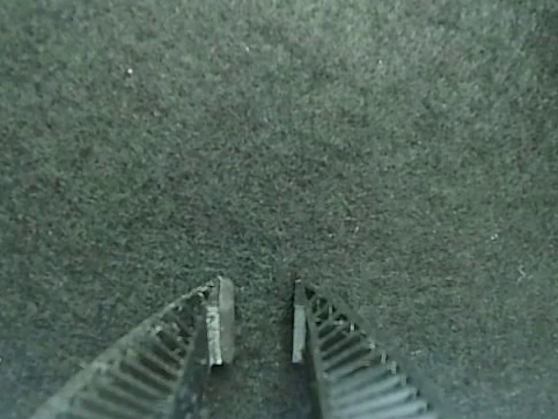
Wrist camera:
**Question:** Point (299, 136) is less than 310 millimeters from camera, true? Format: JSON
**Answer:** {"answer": true}

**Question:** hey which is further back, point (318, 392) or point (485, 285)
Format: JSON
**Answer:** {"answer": "point (485, 285)"}

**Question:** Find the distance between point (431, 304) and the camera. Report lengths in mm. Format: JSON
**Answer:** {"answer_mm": 129}

